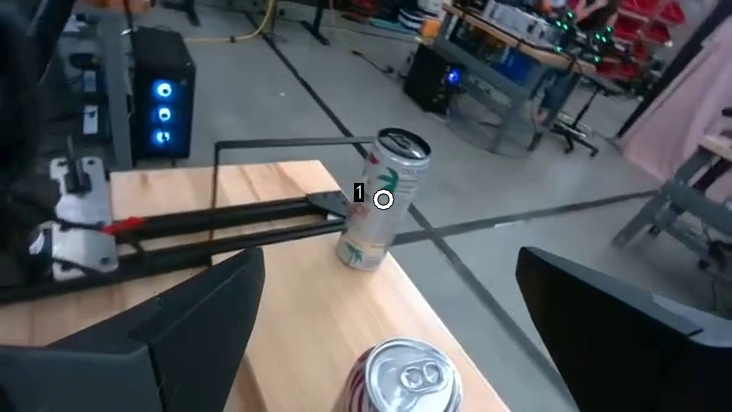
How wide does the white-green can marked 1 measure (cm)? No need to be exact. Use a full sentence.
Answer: The span of the white-green can marked 1 from edge to edge is 5 cm.
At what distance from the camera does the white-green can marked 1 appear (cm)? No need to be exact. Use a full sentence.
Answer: The camera is separated from the white-green can marked 1 by 36 cm.
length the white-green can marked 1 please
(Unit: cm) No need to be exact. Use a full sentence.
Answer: The actual length of the white-green can marked 1 is close to 16 cm.
